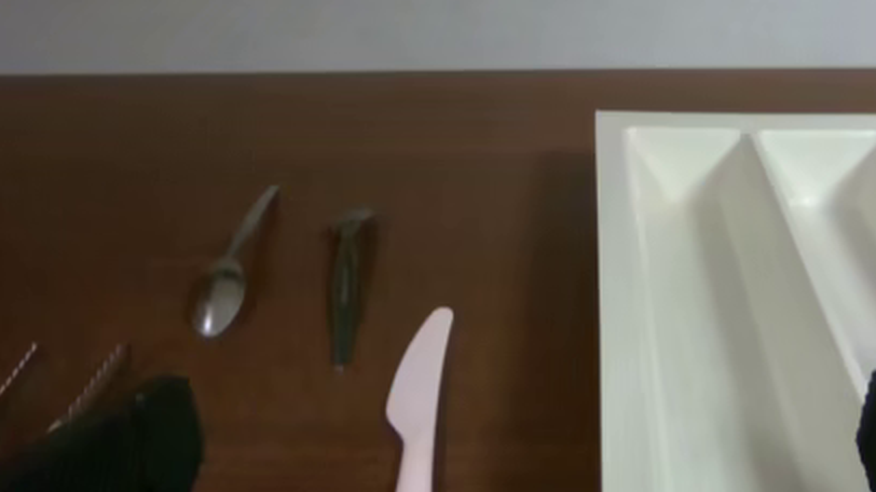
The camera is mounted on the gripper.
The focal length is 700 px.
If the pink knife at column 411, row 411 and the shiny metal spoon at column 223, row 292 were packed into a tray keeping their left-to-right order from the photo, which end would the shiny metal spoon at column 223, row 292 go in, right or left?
left

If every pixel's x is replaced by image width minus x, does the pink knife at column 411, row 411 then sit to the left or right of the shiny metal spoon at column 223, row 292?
left

